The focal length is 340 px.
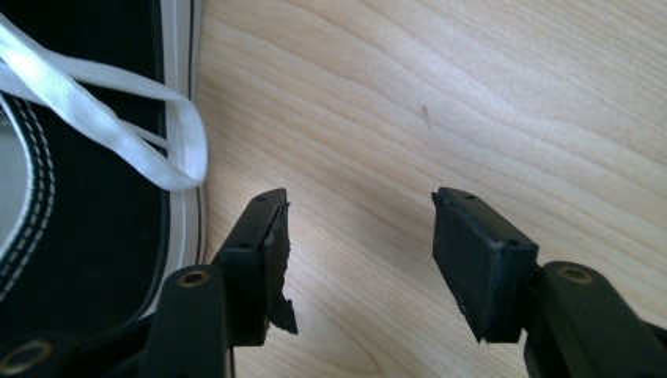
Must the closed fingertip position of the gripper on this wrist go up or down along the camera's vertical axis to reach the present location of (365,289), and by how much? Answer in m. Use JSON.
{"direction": "down", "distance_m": 0.035}

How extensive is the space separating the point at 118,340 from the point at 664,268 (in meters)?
0.182

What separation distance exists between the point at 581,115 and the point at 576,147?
0.042ft

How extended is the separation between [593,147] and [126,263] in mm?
175

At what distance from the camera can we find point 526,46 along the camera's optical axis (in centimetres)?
13.8

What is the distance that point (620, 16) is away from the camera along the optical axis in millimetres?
135

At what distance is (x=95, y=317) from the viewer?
100 millimetres

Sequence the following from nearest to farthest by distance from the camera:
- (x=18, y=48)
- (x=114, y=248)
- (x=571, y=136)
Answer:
(x=18, y=48), (x=114, y=248), (x=571, y=136)

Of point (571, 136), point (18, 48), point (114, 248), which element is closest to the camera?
point (18, 48)

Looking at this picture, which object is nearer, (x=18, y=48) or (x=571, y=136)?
(x=18, y=48)

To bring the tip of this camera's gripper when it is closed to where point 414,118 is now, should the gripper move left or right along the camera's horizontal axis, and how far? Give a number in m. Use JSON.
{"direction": "right", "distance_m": 0.025}

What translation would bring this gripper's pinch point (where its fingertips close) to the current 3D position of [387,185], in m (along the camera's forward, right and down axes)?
(0.029, 0.014, -0.008)

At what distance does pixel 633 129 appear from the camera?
0.439ft

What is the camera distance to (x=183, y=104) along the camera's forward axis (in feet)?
0.384

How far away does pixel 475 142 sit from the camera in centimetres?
13.9

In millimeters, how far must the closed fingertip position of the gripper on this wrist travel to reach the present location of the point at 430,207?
42

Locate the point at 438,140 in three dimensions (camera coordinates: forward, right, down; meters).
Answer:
(0.140, 0.043, -0.020)

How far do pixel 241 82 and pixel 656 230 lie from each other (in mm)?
178

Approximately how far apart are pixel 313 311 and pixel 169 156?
0.083 m

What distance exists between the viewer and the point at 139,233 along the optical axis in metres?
0.108

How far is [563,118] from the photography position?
13.6cm

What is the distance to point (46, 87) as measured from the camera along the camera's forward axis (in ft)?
0.253

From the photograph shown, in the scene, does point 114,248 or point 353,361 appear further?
point 353,361

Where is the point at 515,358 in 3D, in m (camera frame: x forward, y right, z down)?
(0.136, 0.073, 0.068)

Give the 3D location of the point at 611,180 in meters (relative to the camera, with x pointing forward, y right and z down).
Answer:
(0.134, 0.110, -0.003)

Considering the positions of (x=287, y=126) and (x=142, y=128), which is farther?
(x=287, y=126)
